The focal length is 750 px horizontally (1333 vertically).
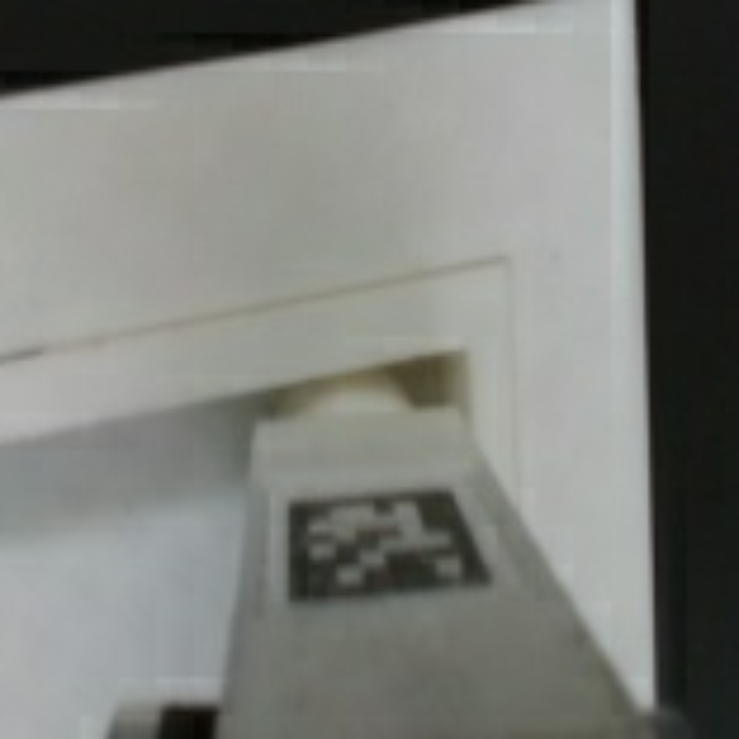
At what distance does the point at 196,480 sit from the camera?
0.140 meters

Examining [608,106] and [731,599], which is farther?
[731,599]

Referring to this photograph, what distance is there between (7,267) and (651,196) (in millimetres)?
112

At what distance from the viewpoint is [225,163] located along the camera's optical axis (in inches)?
4.27

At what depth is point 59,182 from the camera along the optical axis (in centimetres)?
10.6

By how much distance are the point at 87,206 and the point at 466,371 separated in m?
0.058

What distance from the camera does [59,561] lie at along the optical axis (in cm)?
13.9

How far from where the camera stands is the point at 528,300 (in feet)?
0.377

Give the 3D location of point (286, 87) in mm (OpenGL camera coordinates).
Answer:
(-12, 23, -108)

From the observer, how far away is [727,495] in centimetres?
15.1

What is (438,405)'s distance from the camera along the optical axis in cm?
12.2

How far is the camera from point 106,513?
0.455 feet

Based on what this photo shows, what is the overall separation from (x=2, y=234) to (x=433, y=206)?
6.2cm

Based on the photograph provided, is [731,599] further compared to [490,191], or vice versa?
[731,599]

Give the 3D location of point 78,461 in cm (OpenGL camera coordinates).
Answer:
(-5.4, -1.0, -13.7)

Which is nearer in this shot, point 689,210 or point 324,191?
point 324,191

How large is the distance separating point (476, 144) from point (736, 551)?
3.18 inches
